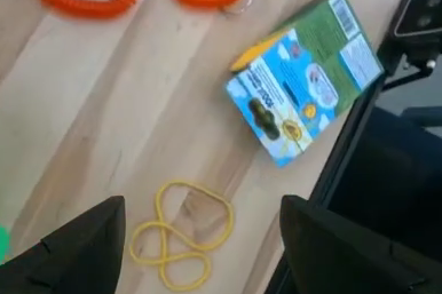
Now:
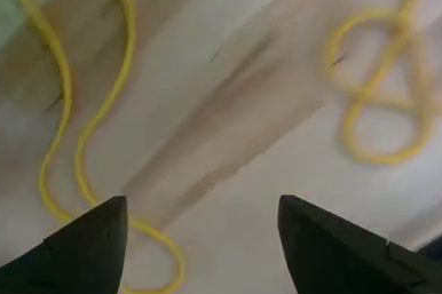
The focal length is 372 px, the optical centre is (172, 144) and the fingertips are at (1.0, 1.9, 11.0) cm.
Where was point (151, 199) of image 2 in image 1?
out of view
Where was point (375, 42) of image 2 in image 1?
[153, 235]
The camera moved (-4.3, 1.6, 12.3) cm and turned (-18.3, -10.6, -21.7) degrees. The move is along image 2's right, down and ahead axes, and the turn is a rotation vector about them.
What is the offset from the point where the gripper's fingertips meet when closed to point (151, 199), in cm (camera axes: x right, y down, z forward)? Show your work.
In image 1: out of view, so can't triangulate
Depth ≈ 14.7 cm
Right of the camera = (x - centre x) * depth / focal length = (151 - 172) * 14.7 / 372 = -0.8 cm
Down from the camera = (y - centre y) * depth / focal length = (199 - 144) * 14.7 / 372 = 2.2 cm
Offset = (right, down, depth) - fingertips = (-0.8, 2.2, 14.7) - (1.0, 1.9, 11.0) = (-1.8, 0.3, 3.7) cm
Would closing now pinch that exact spot? no
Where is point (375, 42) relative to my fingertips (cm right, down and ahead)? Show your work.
In image 1: (153, 235)
Lens distortion: small
Corrected for the turn = (153, 235) rotated by (18.3, 10.6, 21.7) degrees = (211, 117)
Shift in x = 211 - 375 = -164 px
Pixels from centre = 211 - 172 = 39 px
Depth = (focal length * move right - pixels from centre * move ahead) / shift = (372 * (-4.3) - 39 * 12.3) / (-164) = (-1599.6 - 479.7) / (-164) = -2079.3 / (-164) = 12.7 cm
Right of the camera = (x - centre x) * depth / focal length = (375 - 172) * 12.7 / 372 = 6.9 cm
Down from the camera = (y - centre y) * depth / focal length = (42 - 144) * 12.7 / 372 = -3.5 cm
Offset = (right, down, depth) - fingertips = (6.9, -3.5, 12.7) - (1.0, 1.9, 11.0) = (5.9, -5.4, 1.7) cm
Would closing now pinch that exact spot? no
